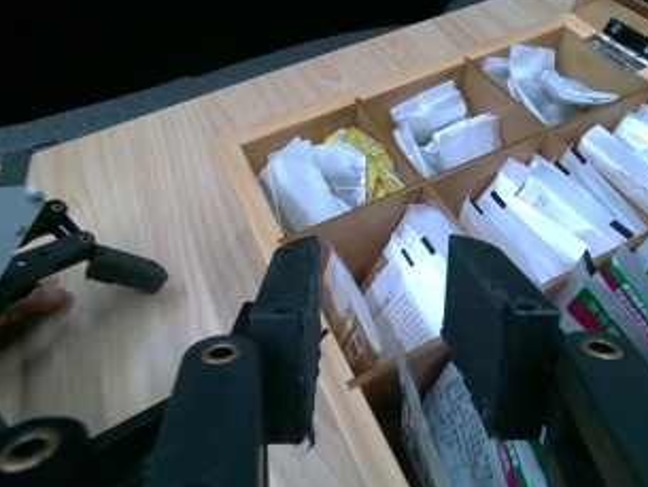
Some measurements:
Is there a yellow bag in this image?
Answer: Yes.
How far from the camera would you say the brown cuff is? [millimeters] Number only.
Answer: Not in frame.
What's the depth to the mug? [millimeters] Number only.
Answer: Can't see any mug.
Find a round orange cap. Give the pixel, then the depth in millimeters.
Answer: Round orange cap not found.
